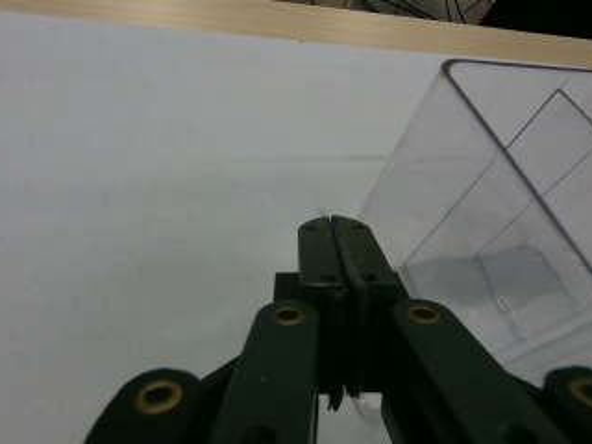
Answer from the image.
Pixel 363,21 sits 36.7 cm from the camera.
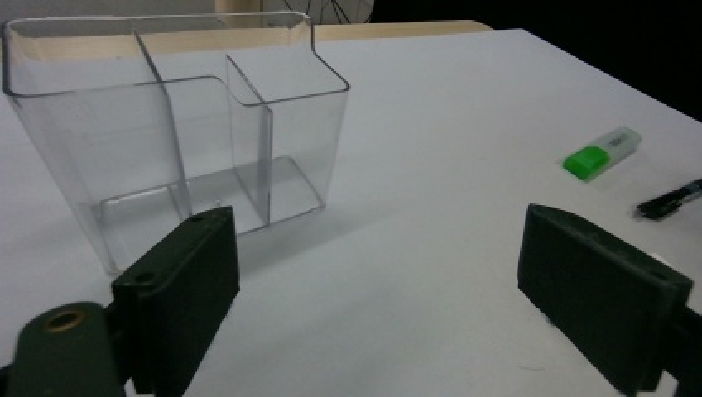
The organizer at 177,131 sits 14.3 cm from the camera.
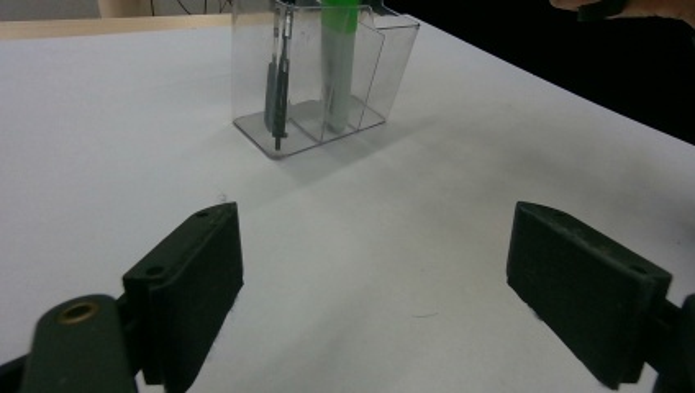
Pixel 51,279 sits 15.5 cm from the camera.
